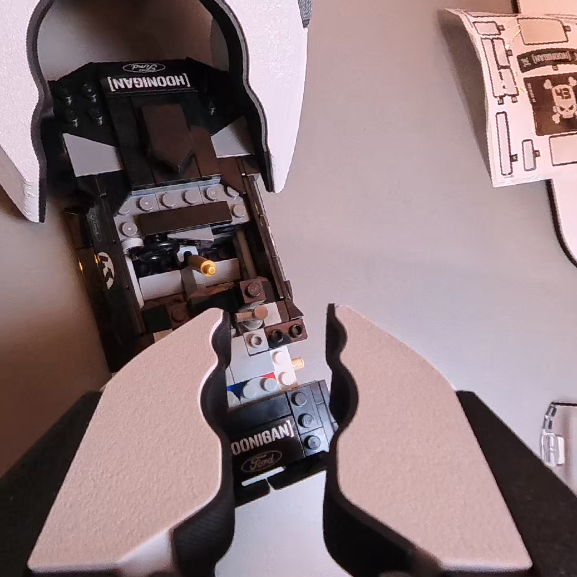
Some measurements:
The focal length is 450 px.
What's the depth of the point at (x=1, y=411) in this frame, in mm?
149 millimeters.
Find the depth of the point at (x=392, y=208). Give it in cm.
22.7 centimeters.
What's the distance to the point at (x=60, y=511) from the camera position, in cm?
6.5 centimeters.
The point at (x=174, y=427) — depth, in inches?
3.2 inches.
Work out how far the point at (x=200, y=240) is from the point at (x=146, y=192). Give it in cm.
2.4 centimeters.
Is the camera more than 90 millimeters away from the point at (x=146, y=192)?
Yes.
